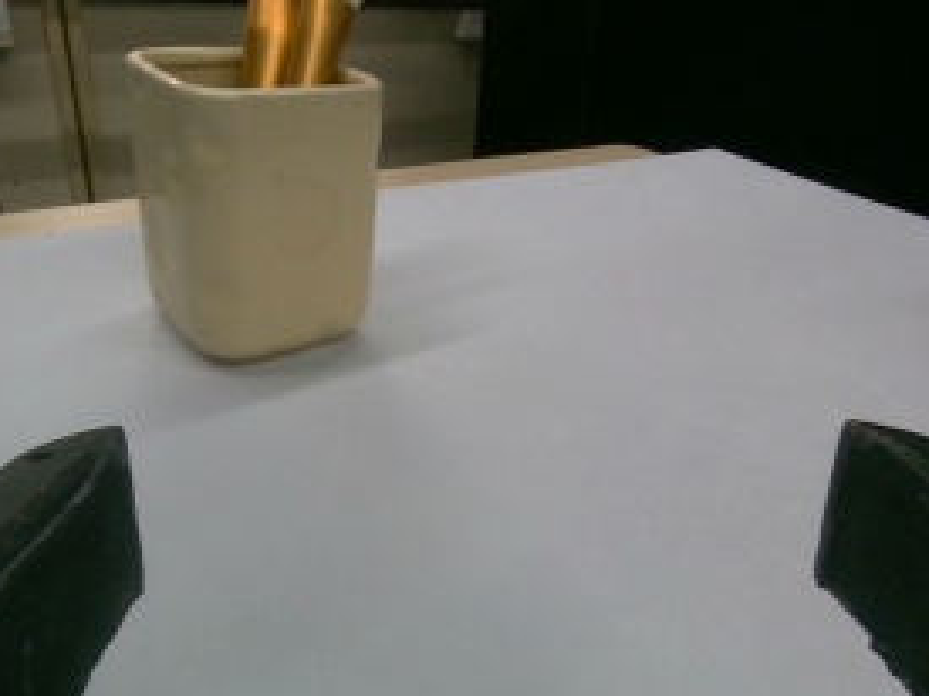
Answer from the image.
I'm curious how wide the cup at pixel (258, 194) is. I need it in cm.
I'd estimate 9.4 cm.

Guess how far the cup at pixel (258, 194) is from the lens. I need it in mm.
Its depth is about 263 mm.

